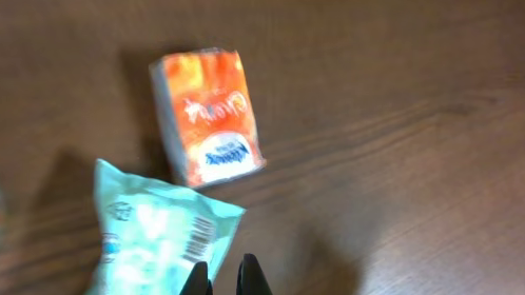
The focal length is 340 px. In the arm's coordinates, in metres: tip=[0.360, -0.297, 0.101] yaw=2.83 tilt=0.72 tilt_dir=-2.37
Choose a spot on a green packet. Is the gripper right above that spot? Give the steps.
Green packet: at (168, 227)
Going straight down, the gripper lands at: (213, 279)
Offset right in the picture ≈ 0.007 m (measured in the arm's xy plane; from this camera angle, the point appears left of the landing spot)
Offset up in the picture ≈ 0.012 m
Picture right, in the arm's axes = (cos(yaw), sin(yaw)) = (cos(2.83), sin(2.83)) = (-0.952, 0.307)
Picture up, in the arm's axes = (-sin(yaw), cos(yaw)) = (-0.307, -0.952)
Move = offset right × picture right + offset up × picture up = 0.007 × (-0.952, 0.307) + 0.012 × (-0.307, -0.952) = (-0.010, -0.009) m
New position = tip + move = (0.360, -0.297) + (-0.010, -0.009) = (0.350, -0.306) m
Distance to move = √((-0.010)² + (-0.009)²) = 0.013 m
Lined up (within 0.02 m)? 0.013 < 0.02, so yes
